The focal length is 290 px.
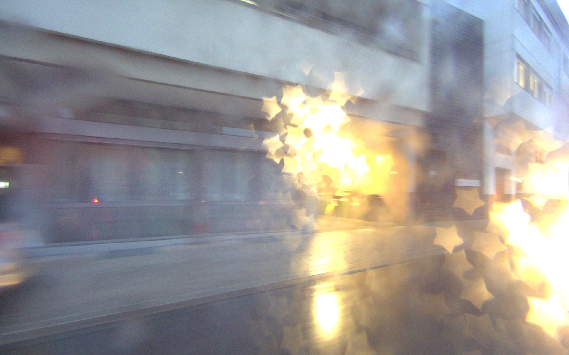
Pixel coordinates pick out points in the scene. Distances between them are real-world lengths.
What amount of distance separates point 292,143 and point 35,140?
219 inches

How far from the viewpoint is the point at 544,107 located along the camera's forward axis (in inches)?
616

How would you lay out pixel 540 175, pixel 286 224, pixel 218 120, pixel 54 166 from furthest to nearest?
pixel 540 175
pixel 286 224
pixel 218 120
pixel 54 166

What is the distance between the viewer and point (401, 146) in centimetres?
1085

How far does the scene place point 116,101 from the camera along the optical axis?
20.9ft

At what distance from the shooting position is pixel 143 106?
681cm

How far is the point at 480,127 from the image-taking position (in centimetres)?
1282

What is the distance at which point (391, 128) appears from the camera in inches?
369

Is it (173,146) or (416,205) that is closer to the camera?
(173,146)

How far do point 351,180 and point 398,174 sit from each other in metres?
2.62

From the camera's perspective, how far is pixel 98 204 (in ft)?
20.1

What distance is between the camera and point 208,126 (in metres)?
7.54

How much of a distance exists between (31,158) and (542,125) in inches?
818

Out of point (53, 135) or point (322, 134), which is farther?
point (322, 134)

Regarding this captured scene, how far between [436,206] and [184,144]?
9.86 metres

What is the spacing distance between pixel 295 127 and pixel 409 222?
5.49 m

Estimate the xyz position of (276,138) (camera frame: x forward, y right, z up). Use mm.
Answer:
(7908, -290, 1079)

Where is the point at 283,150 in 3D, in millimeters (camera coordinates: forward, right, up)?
(7992, -96, 776)

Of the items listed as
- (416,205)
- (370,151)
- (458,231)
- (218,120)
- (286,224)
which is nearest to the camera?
(218,120)

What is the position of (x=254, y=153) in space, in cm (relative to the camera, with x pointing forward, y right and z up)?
(801, -89, 68)

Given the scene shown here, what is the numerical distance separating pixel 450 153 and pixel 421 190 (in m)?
2.30

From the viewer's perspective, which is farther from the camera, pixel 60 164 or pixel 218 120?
pixel 218 120

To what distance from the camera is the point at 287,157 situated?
8625 mm
